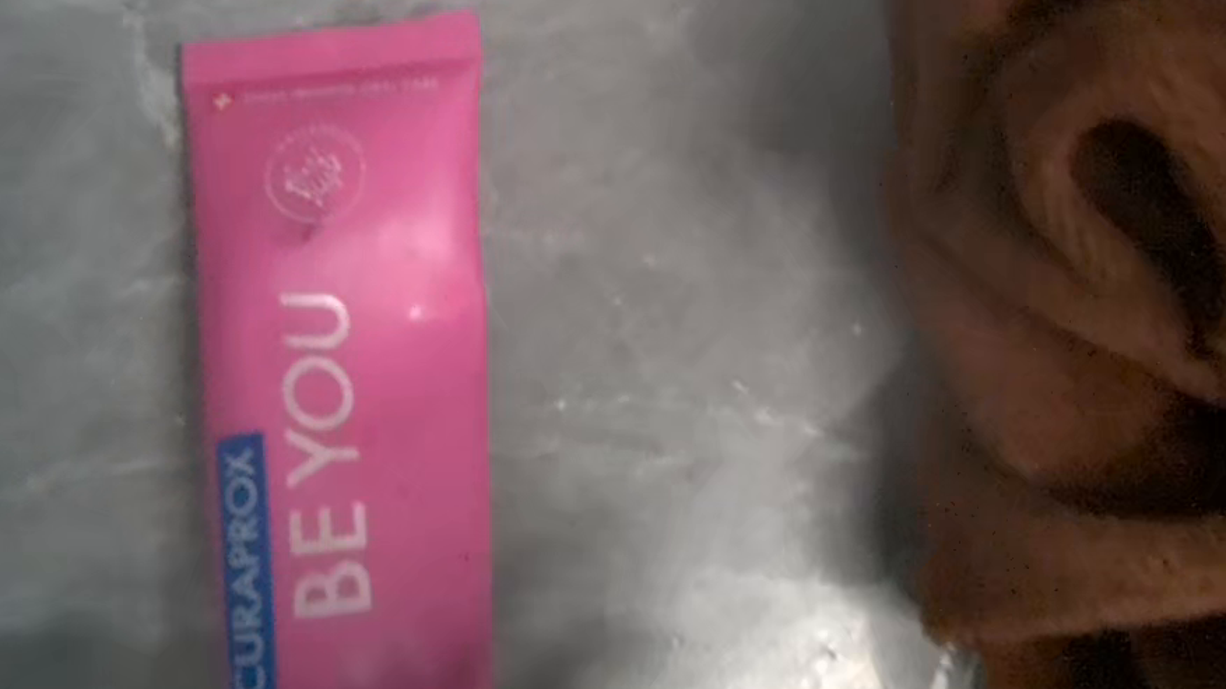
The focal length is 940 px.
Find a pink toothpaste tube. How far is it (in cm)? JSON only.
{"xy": [336, 123], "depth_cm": 13.1}
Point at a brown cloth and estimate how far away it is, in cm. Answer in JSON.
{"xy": [1184, 37], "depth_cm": 9.7}
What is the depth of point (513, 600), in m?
0.141
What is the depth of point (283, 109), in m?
0.132
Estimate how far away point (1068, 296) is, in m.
0.111
